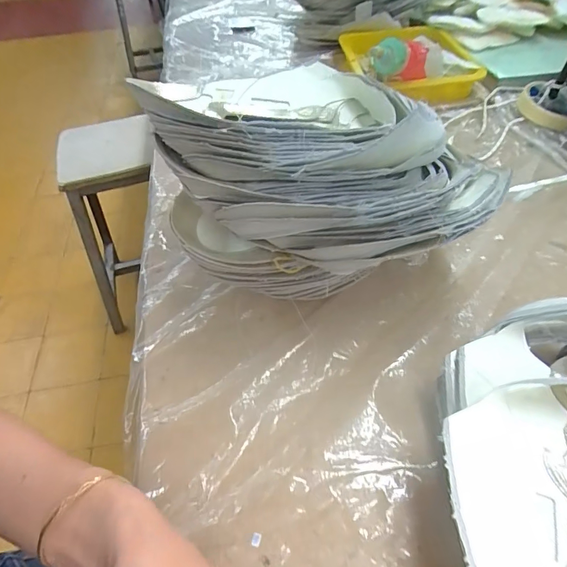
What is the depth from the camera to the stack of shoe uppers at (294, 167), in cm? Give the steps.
Edges: (172, 204), (509, 177)
Actual span parallel to the image plane ≈ 27.1 cm
Span in the image = √((509 − 172)² + (204 − 177)²) = 338 px
Focal length ≈ 410 px
Depth = focal length × actual span ÷ span in the image = 410 × 27.1 ÷ 338 = 32.9 cm
